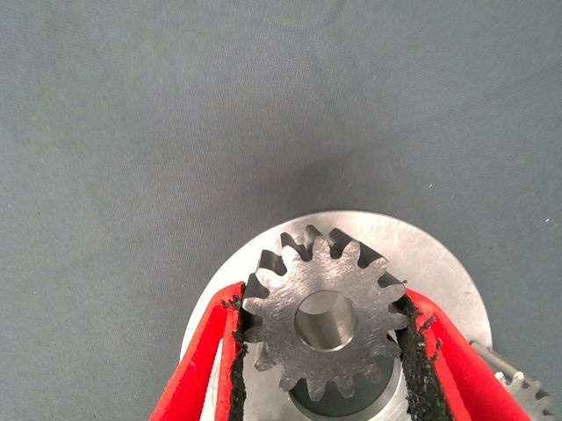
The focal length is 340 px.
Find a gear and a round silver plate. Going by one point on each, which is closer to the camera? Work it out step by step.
Gear: at (313, 337), depth ≈ 8.7 cm
Round silver plate: at (420, 260), depth ≈ 15.7 cm
Compare the depths: 8.7 < 15.7
Closer to the camera: gear
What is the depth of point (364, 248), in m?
0.089
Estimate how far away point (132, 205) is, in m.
0.143
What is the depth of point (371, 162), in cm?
15.4
